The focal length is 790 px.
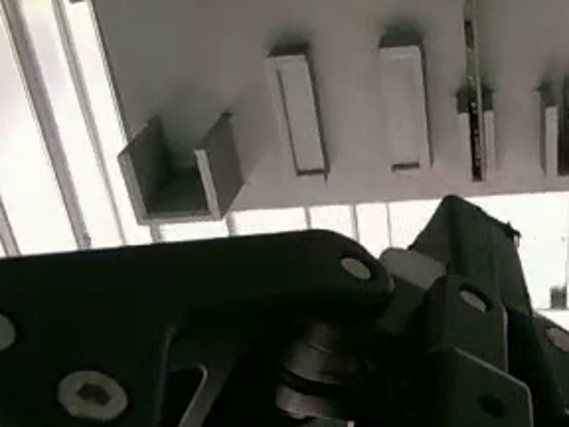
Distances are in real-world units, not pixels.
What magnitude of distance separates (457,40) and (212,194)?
121mm

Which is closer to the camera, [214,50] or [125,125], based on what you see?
[214,50]

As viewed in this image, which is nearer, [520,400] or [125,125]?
[520,400]

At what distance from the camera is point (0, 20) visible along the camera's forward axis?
14.61 inches

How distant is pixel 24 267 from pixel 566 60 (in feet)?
0.92

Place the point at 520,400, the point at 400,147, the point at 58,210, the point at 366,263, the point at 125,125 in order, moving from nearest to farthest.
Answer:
the point at 520,400, the point at 366,263, the point at 400,147, the point at 125,125, the point at 58,210

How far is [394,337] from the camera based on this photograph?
0.11m

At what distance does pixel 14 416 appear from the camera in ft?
0.24

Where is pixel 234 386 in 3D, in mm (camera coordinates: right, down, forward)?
(-7, 24, 110)

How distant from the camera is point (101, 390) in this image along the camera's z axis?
79 mm

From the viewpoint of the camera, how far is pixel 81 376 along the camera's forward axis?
0.08 m

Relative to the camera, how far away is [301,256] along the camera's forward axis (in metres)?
0.11

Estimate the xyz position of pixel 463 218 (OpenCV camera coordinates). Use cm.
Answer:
(3.7, 0.1, 16.0)

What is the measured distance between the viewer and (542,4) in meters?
0.31

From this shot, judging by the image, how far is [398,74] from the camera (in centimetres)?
32.8

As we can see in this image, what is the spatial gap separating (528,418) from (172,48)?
0.947 ft

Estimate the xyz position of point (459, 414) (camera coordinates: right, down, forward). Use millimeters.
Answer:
(20, 23, 87)

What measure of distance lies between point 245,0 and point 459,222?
20.7 cm

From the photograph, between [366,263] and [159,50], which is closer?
[366,263]

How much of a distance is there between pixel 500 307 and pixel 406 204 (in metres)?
0.25

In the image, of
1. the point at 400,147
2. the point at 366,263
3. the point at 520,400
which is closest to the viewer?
the point at 520,400

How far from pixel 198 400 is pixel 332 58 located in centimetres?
25.6

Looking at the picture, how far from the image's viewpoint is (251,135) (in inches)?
14.35
